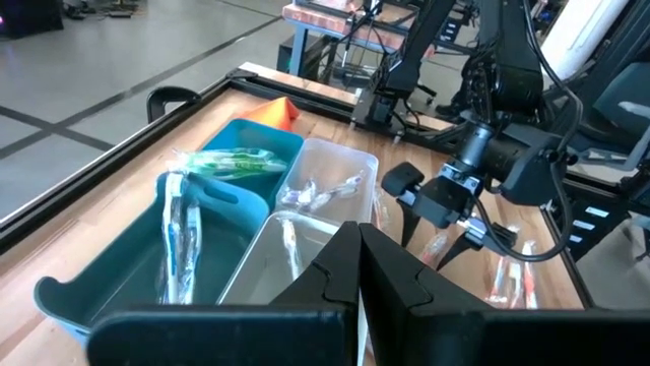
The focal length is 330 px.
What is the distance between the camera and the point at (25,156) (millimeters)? 1627 mm
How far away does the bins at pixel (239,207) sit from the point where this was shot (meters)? 0.414 m
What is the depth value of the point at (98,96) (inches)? 86.4 in
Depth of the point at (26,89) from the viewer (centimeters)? 207.4 cm
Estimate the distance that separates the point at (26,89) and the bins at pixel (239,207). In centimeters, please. 253.1 cm
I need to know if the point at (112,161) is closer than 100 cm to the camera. yes
